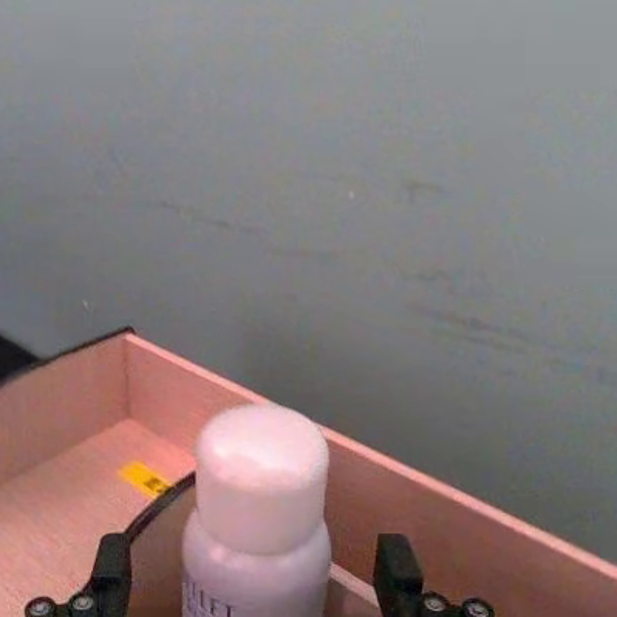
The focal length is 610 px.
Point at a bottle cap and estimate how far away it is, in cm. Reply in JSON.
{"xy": [262, 453], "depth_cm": 15.3}
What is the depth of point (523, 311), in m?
0.278
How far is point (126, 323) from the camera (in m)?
0.487
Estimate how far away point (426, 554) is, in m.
0.240
